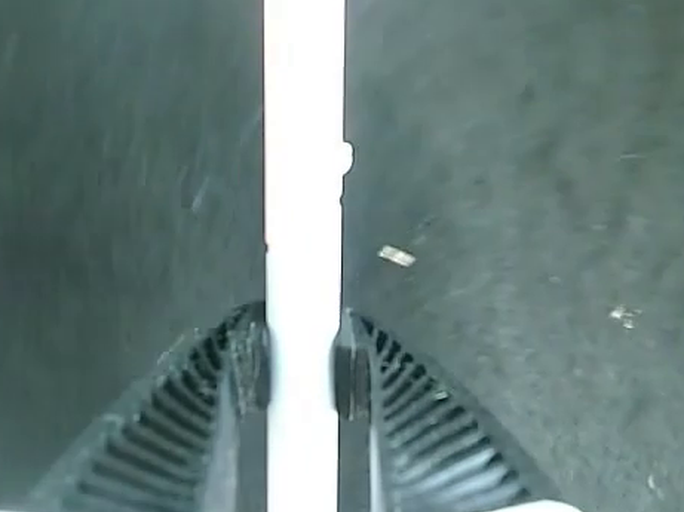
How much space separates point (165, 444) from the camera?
9.9 cm

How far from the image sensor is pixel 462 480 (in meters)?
0.093

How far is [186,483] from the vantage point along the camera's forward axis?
0.307 feet

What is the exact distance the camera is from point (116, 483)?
91 mm

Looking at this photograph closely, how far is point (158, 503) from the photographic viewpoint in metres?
0.089
